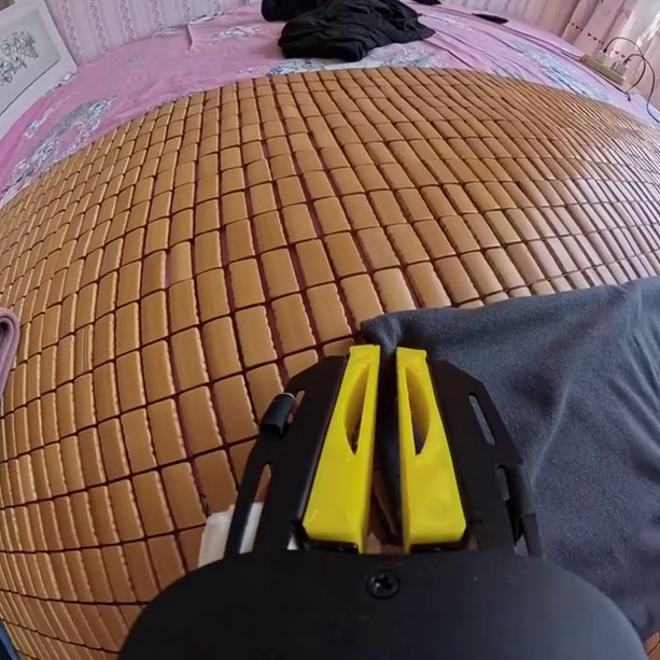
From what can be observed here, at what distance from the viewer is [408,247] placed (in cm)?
21.3

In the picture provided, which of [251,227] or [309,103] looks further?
[309,103]

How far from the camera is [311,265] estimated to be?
0.680 ft

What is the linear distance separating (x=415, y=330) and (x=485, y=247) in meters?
0.101

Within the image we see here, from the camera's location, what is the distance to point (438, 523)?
5.6cm

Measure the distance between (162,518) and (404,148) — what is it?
360 millimetres

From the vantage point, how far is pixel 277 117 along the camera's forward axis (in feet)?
0.991

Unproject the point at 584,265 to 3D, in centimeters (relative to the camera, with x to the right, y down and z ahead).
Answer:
(22.8, -6.4, 20.9)

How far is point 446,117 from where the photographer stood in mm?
301

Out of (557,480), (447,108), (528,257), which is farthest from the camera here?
(447,108)

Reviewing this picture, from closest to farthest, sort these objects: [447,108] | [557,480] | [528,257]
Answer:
[557,480], [528,257], [447,108]

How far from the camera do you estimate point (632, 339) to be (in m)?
0.175

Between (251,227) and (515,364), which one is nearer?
(515,364)

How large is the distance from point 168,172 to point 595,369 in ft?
1.400

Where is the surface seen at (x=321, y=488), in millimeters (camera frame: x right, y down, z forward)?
(-3, 38, 68)

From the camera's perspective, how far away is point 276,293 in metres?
0.200

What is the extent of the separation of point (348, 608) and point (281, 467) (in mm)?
40

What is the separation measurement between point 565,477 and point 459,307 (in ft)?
0.452

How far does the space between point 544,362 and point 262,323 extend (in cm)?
19.1

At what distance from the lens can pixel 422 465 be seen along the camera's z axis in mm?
70

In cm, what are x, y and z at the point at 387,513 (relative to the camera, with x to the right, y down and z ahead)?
(2.6, 9.6, 14.0)

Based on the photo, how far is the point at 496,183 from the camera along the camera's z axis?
0.248 meters

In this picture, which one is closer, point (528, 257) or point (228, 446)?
point (228, 446)
